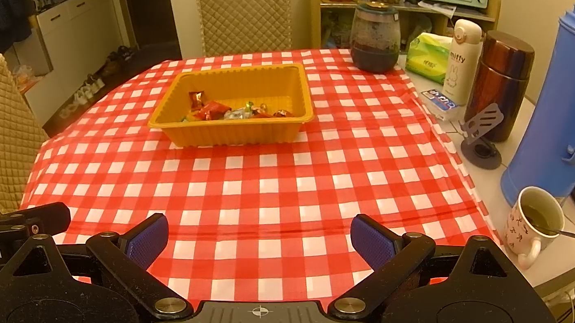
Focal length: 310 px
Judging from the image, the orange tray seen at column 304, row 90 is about 28.1 cm long.
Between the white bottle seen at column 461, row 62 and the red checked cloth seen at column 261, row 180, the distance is 48.6 cm.
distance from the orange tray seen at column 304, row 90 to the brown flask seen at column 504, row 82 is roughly 38.6 cm
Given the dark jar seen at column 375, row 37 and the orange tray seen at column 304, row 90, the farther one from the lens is the dark jar.
